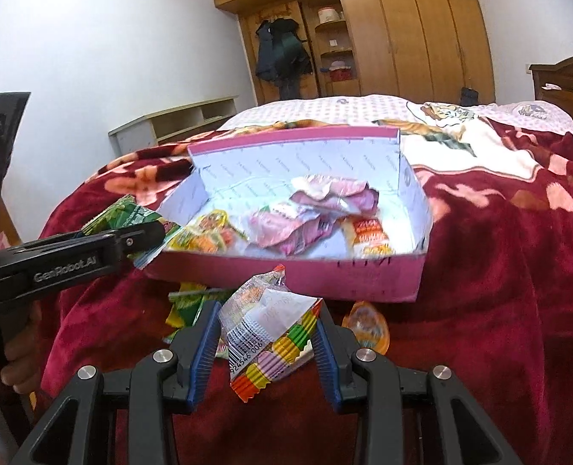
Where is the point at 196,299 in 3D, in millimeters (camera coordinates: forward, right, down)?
(212, -77, 58)

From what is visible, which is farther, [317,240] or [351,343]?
[317,240]

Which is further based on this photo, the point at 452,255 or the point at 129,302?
the point at 129,302

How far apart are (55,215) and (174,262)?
0.341 meters

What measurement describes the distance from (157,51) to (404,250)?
7.749 ft

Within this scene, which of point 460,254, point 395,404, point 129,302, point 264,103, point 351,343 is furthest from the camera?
point 264,103

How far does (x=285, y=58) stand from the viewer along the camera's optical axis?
2.661 m

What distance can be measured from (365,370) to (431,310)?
0.144m

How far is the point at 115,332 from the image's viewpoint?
210mm

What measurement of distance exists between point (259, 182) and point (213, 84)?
262.7cm

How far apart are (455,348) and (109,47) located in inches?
86.00

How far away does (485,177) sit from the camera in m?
0.314

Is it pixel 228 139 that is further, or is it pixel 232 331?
pixel 228 139

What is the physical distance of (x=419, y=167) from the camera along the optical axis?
394 millimetres

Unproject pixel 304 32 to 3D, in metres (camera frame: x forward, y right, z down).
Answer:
(2.575, 0.274, -2.491)

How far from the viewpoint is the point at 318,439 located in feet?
0.387

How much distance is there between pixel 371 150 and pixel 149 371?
28.7 cm

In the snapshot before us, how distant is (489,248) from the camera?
0.615ft

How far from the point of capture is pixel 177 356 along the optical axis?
0.239ft

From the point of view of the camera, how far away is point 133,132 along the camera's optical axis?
4.344 ft

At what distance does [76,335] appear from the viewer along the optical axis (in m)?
0.200

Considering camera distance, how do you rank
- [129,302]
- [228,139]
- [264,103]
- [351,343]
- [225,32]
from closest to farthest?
[351,343]
[129,302]
[228,139]
[225,32]
[264,103]

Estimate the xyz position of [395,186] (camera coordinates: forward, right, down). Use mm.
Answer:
(299, 134, -56)
